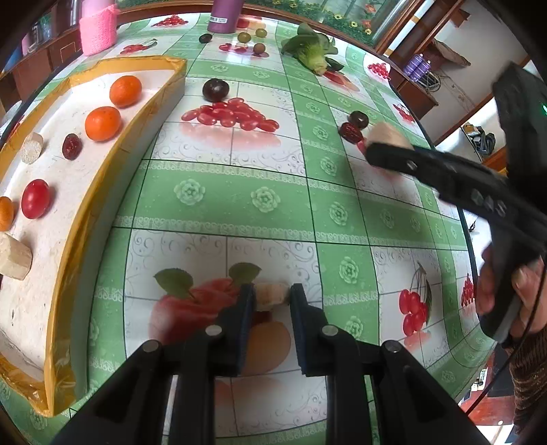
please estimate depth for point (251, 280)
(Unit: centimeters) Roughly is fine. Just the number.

14

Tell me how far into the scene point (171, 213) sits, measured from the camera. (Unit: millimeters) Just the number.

133

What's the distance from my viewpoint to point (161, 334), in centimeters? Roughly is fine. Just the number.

11

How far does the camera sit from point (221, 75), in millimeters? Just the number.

204

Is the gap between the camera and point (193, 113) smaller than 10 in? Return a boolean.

True

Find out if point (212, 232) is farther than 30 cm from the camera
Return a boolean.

False

